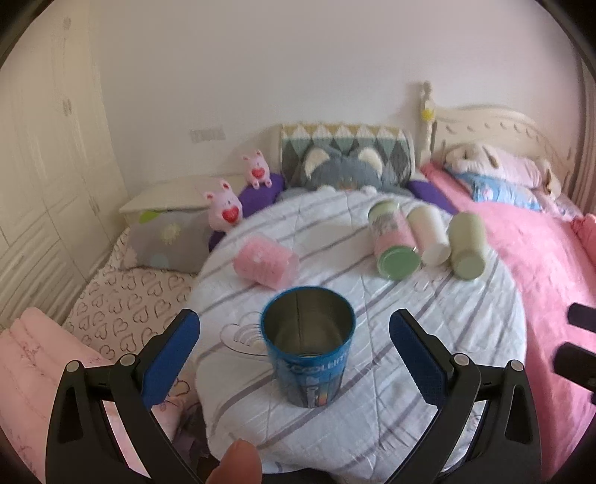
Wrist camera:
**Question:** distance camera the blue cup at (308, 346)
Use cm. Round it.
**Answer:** It's about 20 cm away.

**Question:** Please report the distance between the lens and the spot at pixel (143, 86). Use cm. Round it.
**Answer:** About 102 cm.

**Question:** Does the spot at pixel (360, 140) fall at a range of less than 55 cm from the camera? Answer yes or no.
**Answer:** No.

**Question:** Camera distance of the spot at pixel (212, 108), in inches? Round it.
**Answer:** It's roughly 45 in from the lens.

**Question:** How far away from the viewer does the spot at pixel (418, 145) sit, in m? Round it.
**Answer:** About 1.08 m.

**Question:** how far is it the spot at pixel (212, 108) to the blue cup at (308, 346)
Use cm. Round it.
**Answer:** Estimated: 140 cm.

